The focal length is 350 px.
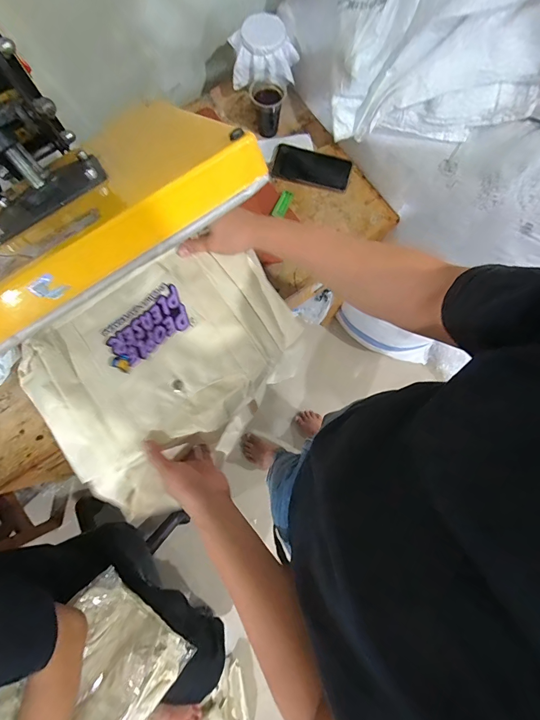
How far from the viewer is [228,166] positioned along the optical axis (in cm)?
29.1

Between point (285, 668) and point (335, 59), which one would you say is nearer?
point (285, 668)

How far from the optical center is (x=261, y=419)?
143.0cm

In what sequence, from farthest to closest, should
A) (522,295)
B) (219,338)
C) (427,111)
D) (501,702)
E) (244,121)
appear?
(244,121), (427,111), (219,338), (522,295), (501,702)

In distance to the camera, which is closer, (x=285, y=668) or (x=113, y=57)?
(x=285, y=668)

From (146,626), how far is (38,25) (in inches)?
45.92

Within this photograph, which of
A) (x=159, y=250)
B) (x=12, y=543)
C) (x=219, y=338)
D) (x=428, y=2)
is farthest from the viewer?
(x=12, y=543)

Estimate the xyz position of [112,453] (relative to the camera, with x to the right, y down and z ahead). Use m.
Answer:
(-0.213, 0.126, 0.475)

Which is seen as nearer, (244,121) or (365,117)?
(365,117)

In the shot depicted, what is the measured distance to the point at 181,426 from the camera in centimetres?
47.6

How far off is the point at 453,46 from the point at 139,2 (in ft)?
1.849

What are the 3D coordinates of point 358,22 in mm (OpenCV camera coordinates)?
(146, -559, 583)

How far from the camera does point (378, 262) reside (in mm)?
408

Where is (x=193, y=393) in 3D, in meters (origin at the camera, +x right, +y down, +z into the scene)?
(-0.104, 0.046, 0.480)

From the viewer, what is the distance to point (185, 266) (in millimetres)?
509

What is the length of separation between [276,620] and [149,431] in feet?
0.869

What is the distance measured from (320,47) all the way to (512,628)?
0.897 m

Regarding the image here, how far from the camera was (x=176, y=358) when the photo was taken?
486mm

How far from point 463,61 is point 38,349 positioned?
0.779 m

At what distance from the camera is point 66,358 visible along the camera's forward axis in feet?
1.628

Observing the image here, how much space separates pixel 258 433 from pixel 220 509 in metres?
1.003

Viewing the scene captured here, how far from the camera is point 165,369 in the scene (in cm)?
48.9

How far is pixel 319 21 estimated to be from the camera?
2.163 ft
